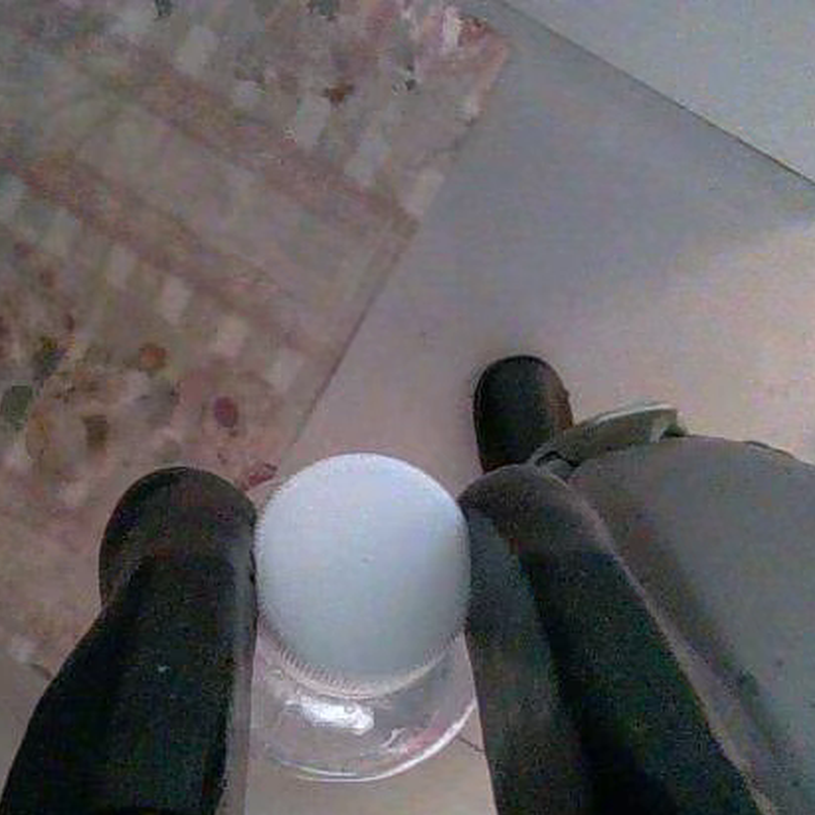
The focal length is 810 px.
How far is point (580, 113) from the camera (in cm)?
57.1
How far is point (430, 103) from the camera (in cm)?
58.3
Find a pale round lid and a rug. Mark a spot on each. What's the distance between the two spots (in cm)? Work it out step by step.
Pale round lid: pixel (361, 548), depth: about 9.5 cm
Rug: pixel (141, 216), depth: about 62.6 cm
Difference in the image plane: about 24.5 cm
Depth difference = 62.6 - 9.5 = 53.1 cm
Total distance = sqrt(difference in the image plane^2 + depth difference^2) = sqrt(24.5^2 + 53.1^2) = 58.5 cm
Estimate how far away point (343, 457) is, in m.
0.099
